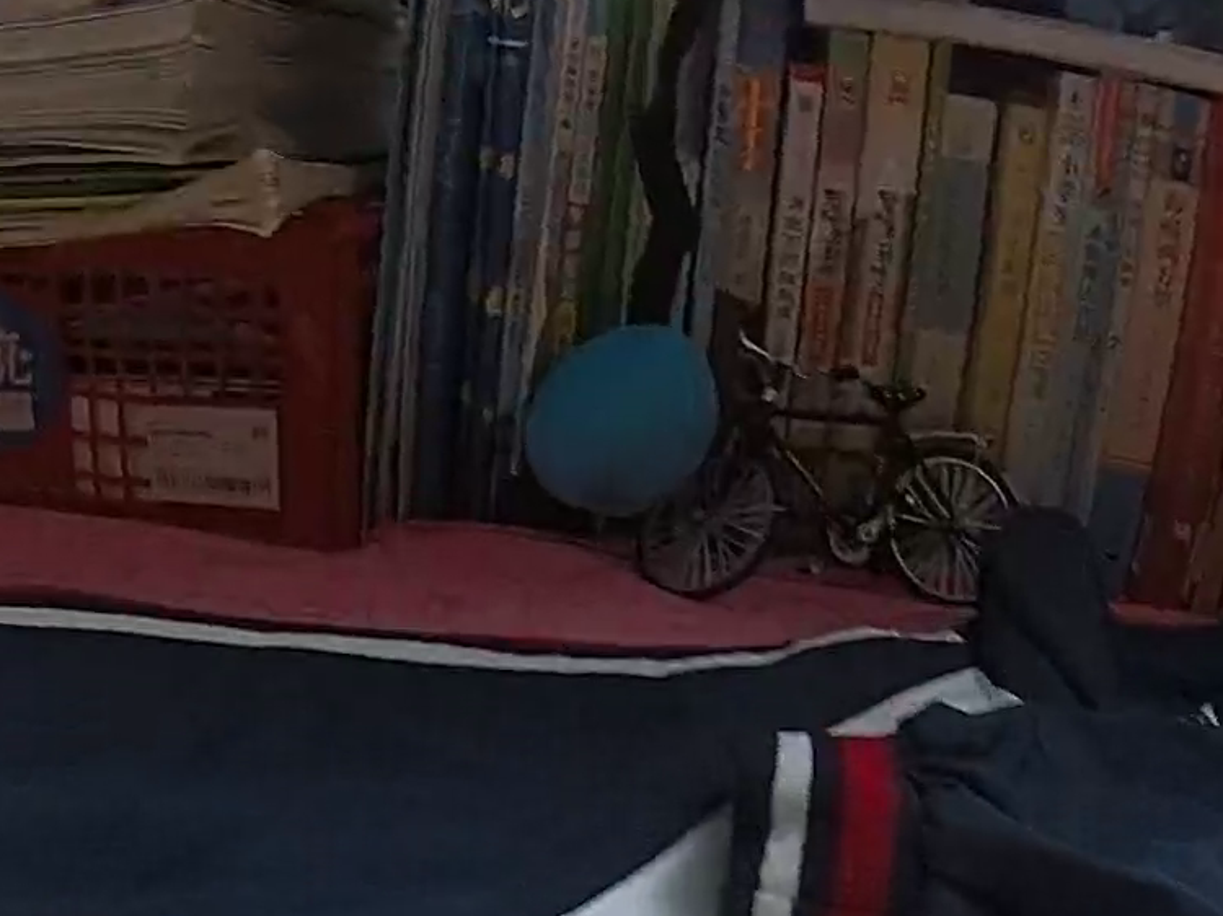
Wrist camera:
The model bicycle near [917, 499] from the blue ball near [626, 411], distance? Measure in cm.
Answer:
12.8
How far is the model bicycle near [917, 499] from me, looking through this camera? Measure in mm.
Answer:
474
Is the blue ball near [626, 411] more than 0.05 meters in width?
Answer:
yep
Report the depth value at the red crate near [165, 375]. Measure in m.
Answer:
0.456
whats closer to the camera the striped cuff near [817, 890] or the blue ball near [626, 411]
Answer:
striped cuff
